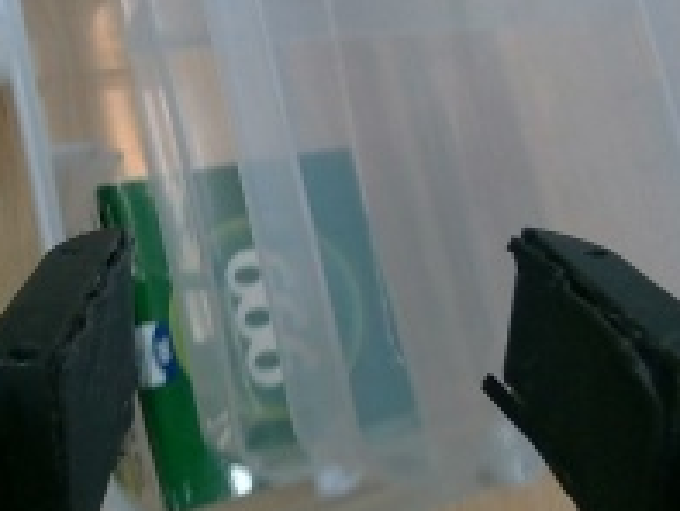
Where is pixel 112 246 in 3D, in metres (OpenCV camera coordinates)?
(-0.029, -0.001, 0.094)

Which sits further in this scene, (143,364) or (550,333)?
(143,364)

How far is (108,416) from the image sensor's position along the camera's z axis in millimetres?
85

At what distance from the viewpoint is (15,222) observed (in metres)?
0.249

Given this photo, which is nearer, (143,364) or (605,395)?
(605,395)

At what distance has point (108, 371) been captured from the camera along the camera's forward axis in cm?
8.5

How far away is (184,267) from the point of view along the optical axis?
18.7cm

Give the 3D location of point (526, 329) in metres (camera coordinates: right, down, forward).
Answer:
(0.024, 0.010, 0.103)

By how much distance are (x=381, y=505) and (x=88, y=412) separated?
0.410ft

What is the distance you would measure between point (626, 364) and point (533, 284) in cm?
2.0

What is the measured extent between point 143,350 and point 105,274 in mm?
97

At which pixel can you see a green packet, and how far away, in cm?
[219,322], 18.8 cm

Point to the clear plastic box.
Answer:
(495, 81)

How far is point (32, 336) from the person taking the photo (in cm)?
7.2

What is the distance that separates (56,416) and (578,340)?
2.28 inches

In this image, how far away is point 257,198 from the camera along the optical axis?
0.183 metres

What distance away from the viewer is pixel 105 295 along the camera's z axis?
85mm

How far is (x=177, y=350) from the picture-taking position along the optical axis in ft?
0.602
